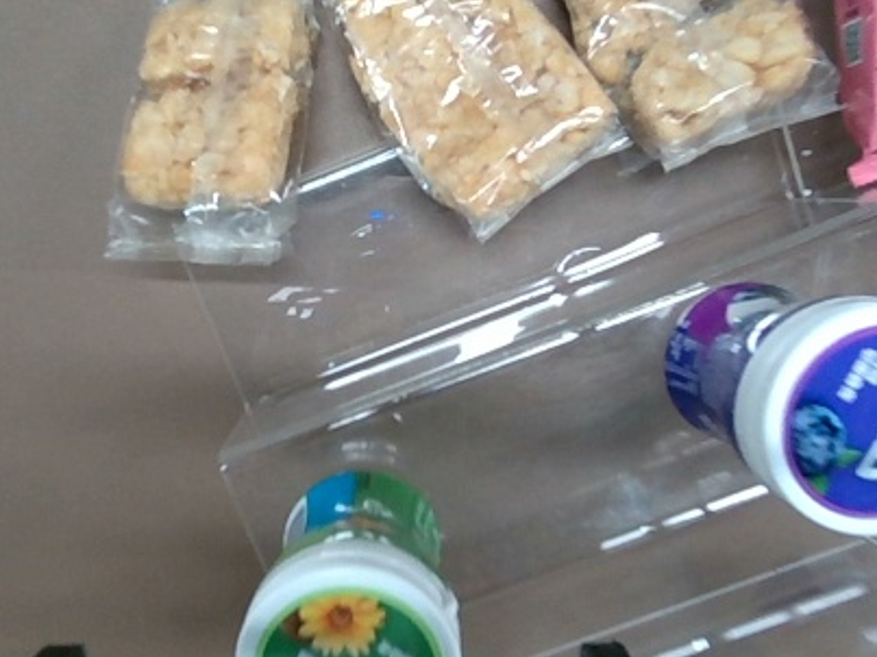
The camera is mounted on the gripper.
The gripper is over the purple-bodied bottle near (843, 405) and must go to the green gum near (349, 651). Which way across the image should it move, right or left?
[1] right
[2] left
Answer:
[2] left
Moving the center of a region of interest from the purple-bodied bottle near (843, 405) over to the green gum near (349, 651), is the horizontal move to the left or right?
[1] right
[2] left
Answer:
[2] left
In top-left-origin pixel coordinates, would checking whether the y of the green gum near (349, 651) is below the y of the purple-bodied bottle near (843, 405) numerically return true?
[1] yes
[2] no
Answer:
[2] no
